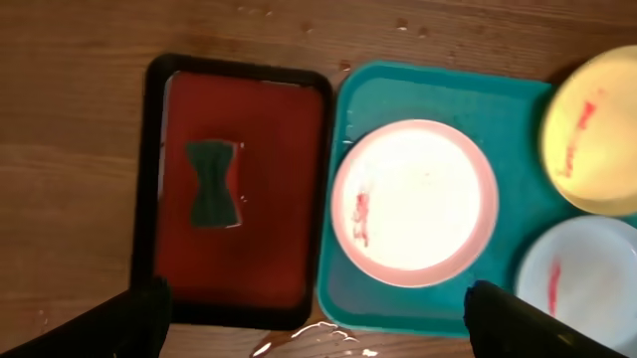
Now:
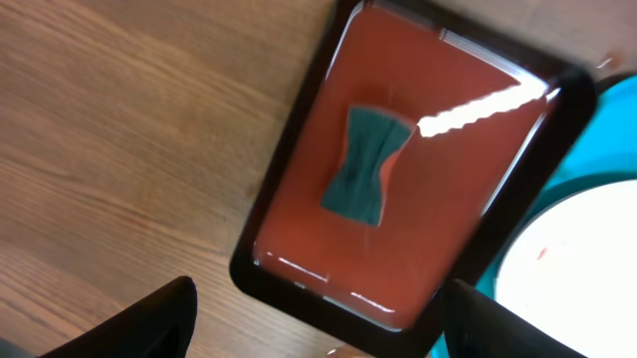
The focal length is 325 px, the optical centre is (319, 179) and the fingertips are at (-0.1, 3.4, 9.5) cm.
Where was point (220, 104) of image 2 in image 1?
[90, 177]
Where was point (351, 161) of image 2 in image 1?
[201, 183]
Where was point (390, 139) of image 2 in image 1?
[222, 158]
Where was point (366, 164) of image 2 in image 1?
[209, 182]
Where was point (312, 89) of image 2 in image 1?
[155, 142]
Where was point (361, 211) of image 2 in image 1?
[220, 218]
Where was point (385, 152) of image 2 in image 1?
[221, 168]
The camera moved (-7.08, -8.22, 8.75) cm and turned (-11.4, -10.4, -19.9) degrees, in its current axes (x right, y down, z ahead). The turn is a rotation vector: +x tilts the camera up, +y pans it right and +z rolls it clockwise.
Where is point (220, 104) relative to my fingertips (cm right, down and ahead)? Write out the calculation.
In image 1: (90, 177)
Lens distortion: small
Corrected for the turn = (90, 177) rotated by (11.4, 10.4, 19.9) degrees = (185, 52)
Shift in y = 52 - 104 = -52 px
Pixels from centre = 52 - 179 = -127 px
Depth = (focal length × move down - pixels from centre × move ahead) / shift = (325 × (-8.22) - (-127) × 8.75) / (-52) = (-2671.5 - (-1111.25)) / (-52) = -1560.25 / (-52) = 30.0 cm
Right of the camera = (x - centre x) × depth / focal length = (220 - 319) × 30.0 / 325 = -9.1 cm
Down from the camera = (y - centre y) × depth / focal length = (104 - 179) × 30.0 / 325 = -6.9 cm
Offset = (right, down, depth) - fingertips = (-9.1, -6.9, 30.0) - (-0.1, 3.4, 9.5) = (-9.0, -10.3, 20.5) cm
Is that point where the fingertips would close? no
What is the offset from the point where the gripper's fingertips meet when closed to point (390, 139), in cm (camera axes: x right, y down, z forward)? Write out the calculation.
In image 1: (222, 158)
Lens distortion: small
Corrected for the turn = (222, 158) rotated by (11.4, 10.4, 19.9) degrees = (304, 72)
Shift in x = 304 - 390 = -86 px
Pixels from centre = 304 - 319 = -15 px
Depth = (focal length × move right - pixels from centre × move ahead) / shift = (325 × (-7.08) - (-15) × 8.75) / (-86) = (-2301 - (-131.25)) / (-86) = -2169.75 / (-86) = 25.2 cm
Right of the camera = (x - centre x) × depth / focal length = (390 - 319) × 25.2 / 325 = 5.5 cm
Down from the camera = (y - centre y) × depth / focal length = (139 - 179) × 25.2 / 325 = -3.1 cm
Offset = (right, down, depth) - fingertips = (5.5, -3.1, 25.2) - (-0.1, 3.4, 9.5) = (5.6, -6.5, 15.7) cm
Is that point where the fingertips would close? no
